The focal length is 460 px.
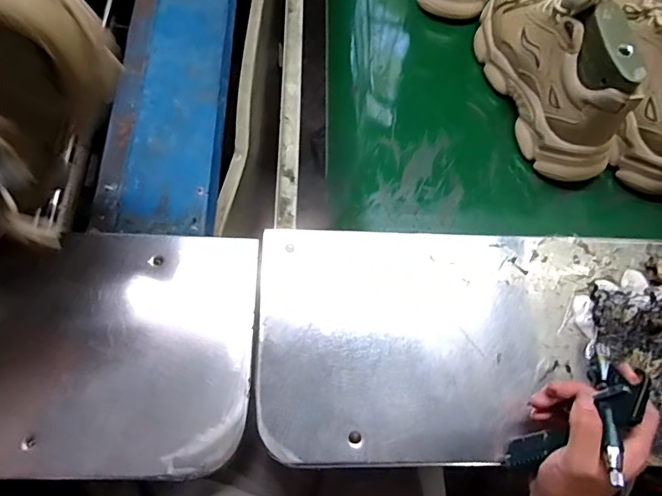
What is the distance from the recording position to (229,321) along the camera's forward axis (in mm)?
459

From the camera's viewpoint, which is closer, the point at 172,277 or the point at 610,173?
the point at 172,277

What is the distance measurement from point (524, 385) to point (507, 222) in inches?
7.71

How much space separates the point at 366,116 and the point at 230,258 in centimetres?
25.9

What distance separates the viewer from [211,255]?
49.2 centimetres

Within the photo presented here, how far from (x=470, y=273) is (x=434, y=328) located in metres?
0.073

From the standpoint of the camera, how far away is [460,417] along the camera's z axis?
0.428 metres

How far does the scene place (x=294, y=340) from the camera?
1.477 feet

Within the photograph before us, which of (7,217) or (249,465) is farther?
(249,465)

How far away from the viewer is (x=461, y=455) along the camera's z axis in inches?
16.29

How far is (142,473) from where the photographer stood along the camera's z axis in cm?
39.6

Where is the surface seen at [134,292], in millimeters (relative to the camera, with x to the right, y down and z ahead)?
(-197, 46, 463)

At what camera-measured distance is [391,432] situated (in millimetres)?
420

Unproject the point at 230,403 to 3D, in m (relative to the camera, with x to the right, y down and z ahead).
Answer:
(-0.095, 0.148, 0.426)

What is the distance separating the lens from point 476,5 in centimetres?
66.3

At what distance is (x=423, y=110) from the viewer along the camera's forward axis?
2.006 ft

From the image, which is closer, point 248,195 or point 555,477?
point 555,477

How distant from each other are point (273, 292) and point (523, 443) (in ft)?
0.902

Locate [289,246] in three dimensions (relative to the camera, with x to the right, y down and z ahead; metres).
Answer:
(-0.045, 0.000, 0.496)

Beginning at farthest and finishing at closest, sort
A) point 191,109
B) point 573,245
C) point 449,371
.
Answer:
point 191,109 > point 573,245 > point 449,371

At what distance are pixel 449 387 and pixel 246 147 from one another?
392 mm

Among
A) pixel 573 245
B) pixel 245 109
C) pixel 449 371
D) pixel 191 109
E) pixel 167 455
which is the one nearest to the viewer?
pixel 167 455

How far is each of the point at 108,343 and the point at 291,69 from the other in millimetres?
528
